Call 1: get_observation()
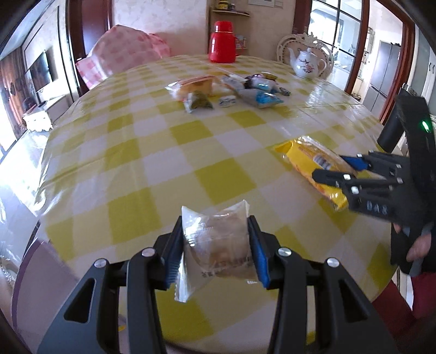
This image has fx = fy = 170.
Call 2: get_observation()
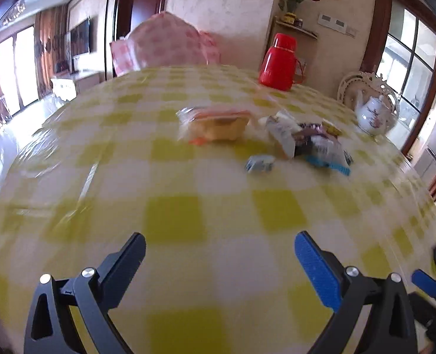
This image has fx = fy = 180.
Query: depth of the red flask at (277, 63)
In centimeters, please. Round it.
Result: 56 centimetres
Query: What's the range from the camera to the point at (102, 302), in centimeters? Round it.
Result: 5 centimetres
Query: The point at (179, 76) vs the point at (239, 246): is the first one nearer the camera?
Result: no
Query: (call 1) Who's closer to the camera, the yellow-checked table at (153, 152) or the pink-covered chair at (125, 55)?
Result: the yellow-checked table
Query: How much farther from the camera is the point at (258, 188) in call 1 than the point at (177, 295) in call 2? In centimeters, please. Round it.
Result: 8 centimetres
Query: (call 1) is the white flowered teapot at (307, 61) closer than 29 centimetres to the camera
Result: no
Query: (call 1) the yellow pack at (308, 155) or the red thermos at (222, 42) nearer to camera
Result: the yellow pack
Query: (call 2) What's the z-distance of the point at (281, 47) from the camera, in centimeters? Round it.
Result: 52 centimetres
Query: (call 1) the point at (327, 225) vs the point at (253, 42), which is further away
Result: the point at (253, 42)
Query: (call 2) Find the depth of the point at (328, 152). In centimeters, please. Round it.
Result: 24 centimetres
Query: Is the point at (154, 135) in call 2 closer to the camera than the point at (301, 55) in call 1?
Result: yes
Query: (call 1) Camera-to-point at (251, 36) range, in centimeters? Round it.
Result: 113 centimetres
